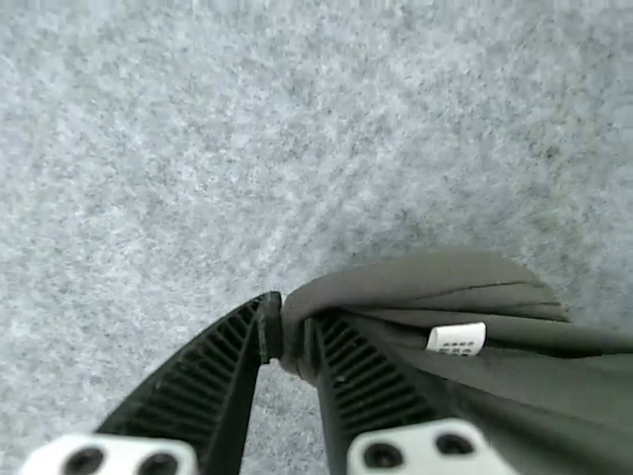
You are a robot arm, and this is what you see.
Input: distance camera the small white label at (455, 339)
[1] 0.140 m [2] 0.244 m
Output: 1
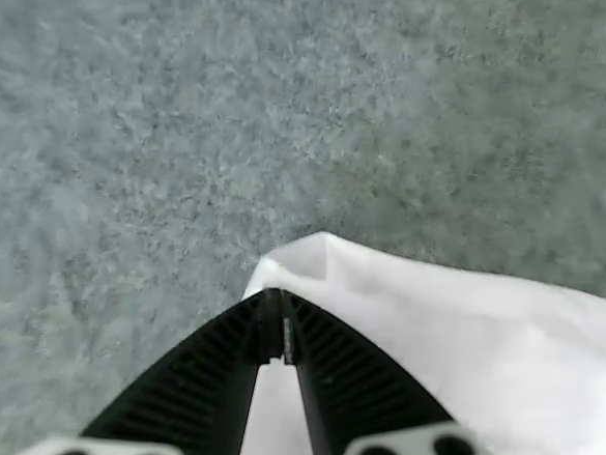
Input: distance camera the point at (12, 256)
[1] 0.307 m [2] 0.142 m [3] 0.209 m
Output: 2
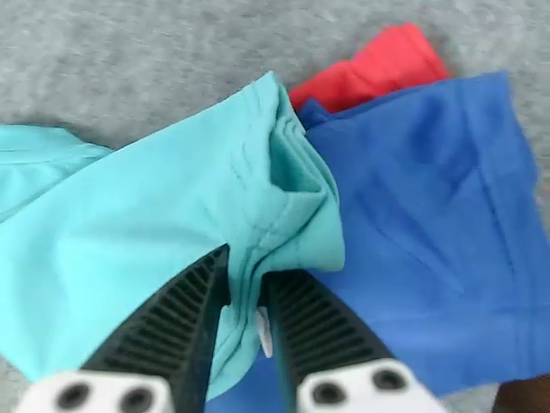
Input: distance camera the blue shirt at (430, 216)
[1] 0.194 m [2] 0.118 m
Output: 1
